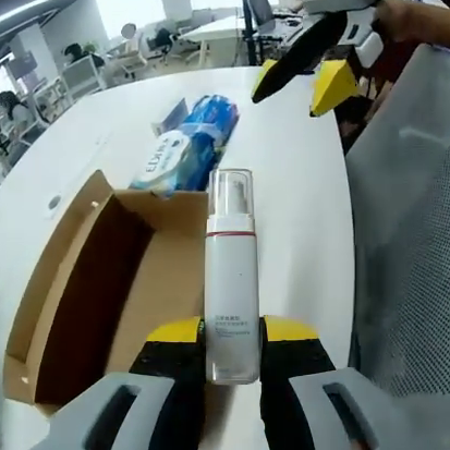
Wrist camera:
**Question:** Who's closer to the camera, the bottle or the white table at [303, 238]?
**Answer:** bottle

